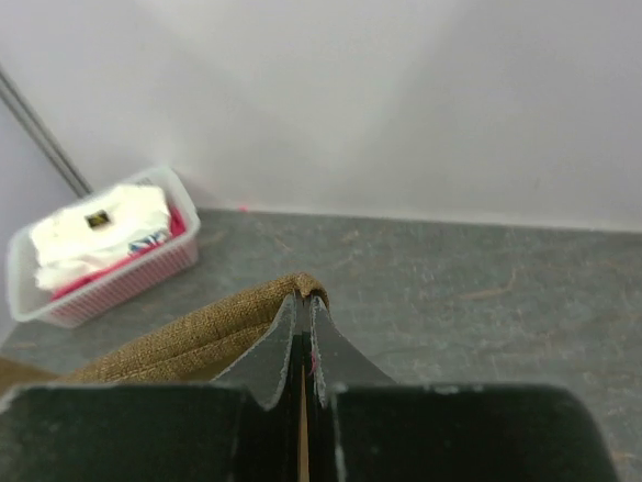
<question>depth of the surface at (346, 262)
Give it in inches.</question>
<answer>31 in</answer>
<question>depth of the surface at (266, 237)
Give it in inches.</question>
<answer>34 in</answer>
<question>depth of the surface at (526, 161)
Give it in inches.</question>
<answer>27 in</answer>
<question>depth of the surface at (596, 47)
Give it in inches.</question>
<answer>21 in</answer>
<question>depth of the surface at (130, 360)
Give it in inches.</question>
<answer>6 in</answer>
